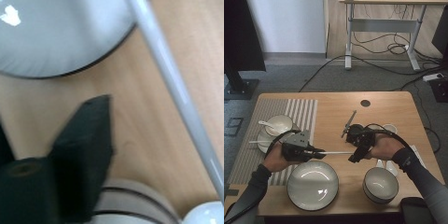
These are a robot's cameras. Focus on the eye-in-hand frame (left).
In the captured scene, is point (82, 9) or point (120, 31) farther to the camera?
point (82, 9)

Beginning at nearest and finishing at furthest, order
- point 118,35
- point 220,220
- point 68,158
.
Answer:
point 68,158
point 118,35
point 220,220

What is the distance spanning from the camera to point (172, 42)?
0.237 metres

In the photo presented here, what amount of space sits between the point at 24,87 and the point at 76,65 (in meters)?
0.068

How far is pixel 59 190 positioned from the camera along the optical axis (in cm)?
7.8

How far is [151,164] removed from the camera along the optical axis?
248 mm

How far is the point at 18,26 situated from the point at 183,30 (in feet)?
0.459

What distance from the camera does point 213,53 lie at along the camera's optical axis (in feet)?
0.759

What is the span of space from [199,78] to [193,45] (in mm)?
30

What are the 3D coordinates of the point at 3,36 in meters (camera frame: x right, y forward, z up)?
(-0.088, 0.246, 0.063)

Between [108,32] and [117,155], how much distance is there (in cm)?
10.7

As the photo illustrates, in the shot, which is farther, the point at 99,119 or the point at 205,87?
the point at 205,87

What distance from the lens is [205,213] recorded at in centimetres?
23.1

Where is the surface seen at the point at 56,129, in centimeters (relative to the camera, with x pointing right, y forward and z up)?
(-4.7, 26.0, -1.6)

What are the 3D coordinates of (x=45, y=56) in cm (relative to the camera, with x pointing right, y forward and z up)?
(-5.3, 23.7, 4.5)

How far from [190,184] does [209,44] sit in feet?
0.416

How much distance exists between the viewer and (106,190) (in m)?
0.193

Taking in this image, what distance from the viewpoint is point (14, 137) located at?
10.52 inches

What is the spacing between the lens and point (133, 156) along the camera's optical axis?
251mm

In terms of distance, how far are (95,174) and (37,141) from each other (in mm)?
191

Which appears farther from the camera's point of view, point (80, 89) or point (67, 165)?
point (80, 89)

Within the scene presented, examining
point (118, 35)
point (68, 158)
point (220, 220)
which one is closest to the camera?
point (68, 158)

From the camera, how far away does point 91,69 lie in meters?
0.251
